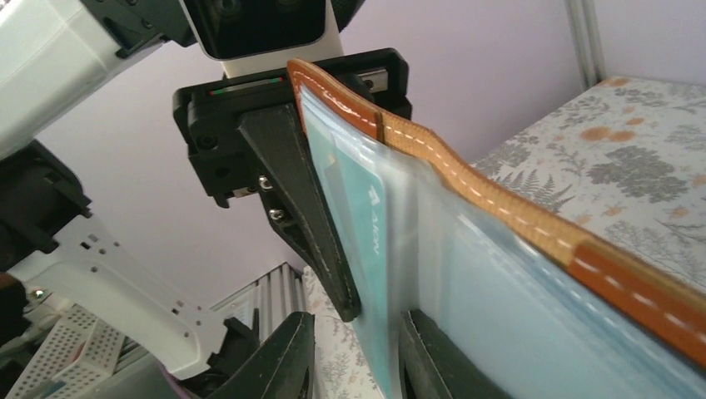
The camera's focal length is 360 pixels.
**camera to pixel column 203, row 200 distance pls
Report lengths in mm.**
About 655 mm

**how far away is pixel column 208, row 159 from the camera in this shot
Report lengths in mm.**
About 144 mm

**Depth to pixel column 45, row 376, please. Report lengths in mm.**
About 819 mm

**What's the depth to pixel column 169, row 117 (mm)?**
About 582 mm

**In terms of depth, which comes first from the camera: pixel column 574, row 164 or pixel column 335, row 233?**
Pixel column 335, row 233

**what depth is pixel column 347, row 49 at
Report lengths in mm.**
About 589 mm

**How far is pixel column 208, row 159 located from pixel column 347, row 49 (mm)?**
About 506 mm

